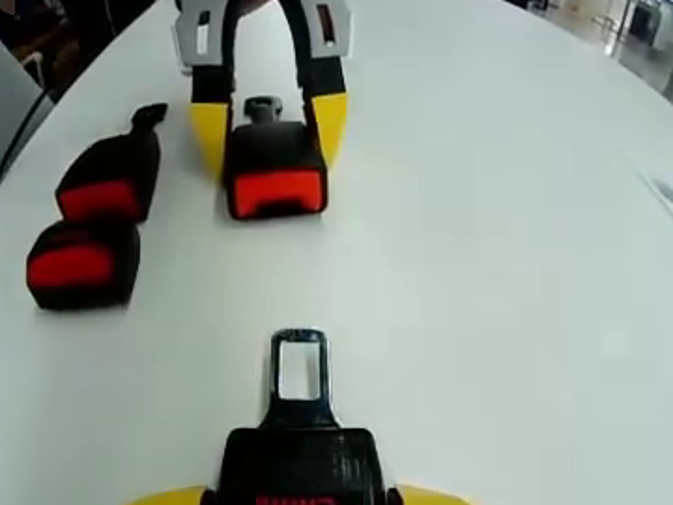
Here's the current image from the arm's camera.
Point column 144, row 328 closer than point column 432, row 298? Yes or no?
Answer: Yes
Point column 25, row 356 closer than point column 96, row 199? Yes or no?
Answer: Yes
Point column 475, row 404 closer than point column 159, row 201? Yes or no?
Answer: Yes
Is point column 77, row 101 nearer than 0.17 m to the camera or not? Yes or no?
Answer: No
If you stretched a string from point column 25, row 356 straight to point column 96, row 199, how long would it be? Answer in a sentence.
Answer: My estimate is 0.088 m.
how far is point column 475, row 404 from point column 432, row 298 in real life
Tell me briefly.
Answer: 0.055 m
Please estimate how far point column 77, row 101 lies from point column 144, row 328. Tell me briefly.
Answer: approx 0.331 m
